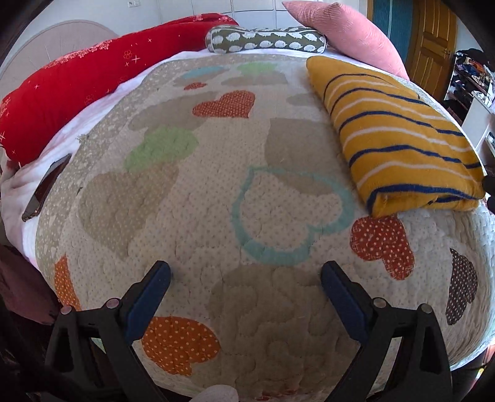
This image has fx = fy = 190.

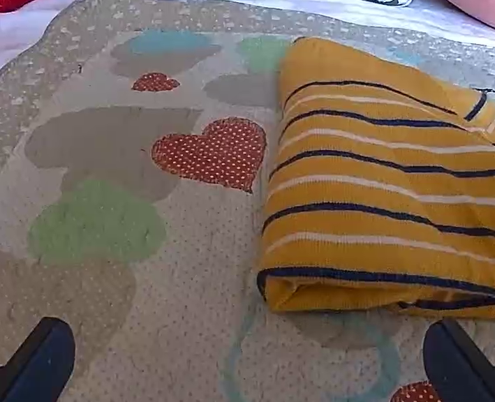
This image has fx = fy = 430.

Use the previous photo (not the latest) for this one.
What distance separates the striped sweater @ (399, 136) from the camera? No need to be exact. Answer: It's 4 inches away.
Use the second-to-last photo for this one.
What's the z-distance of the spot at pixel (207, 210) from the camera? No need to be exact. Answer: Close to 5 inches.
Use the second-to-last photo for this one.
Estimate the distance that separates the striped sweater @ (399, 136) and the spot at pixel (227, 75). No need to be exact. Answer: Approximately 14 inches.
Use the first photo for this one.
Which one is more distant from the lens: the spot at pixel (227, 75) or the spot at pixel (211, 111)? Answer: The spot at pixel (227, 75).
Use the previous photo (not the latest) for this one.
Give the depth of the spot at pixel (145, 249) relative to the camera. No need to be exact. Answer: I'd estimate 5 inches.
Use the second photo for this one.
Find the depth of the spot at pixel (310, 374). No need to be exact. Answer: 8 inches, roughly.
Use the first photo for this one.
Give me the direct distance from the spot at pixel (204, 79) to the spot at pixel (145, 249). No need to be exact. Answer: About 14 inches apart.
